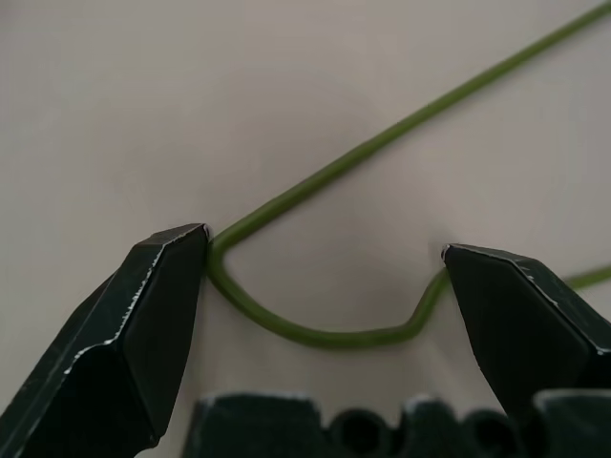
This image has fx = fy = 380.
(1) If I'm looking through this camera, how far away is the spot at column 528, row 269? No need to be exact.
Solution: about 7 centimeters
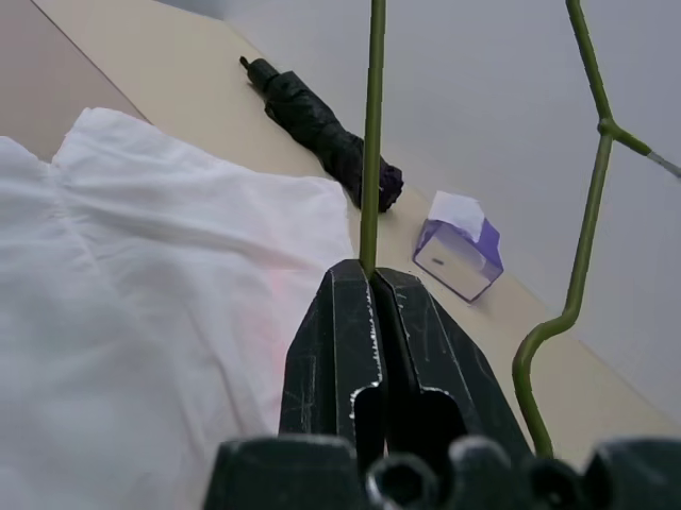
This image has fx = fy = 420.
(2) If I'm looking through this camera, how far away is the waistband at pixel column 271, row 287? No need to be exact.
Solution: about 31 centimeters
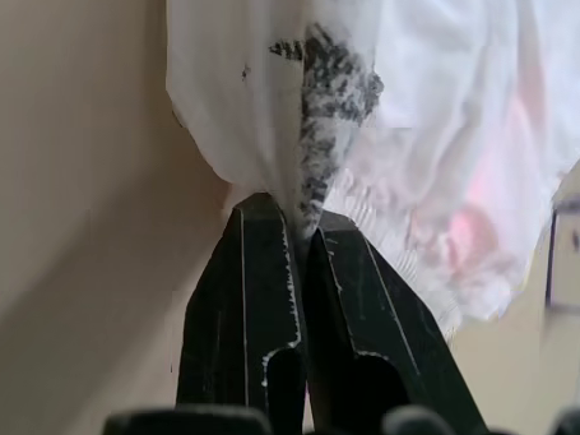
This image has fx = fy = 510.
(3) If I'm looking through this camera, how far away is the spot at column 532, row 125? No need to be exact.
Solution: about 21 centimeters
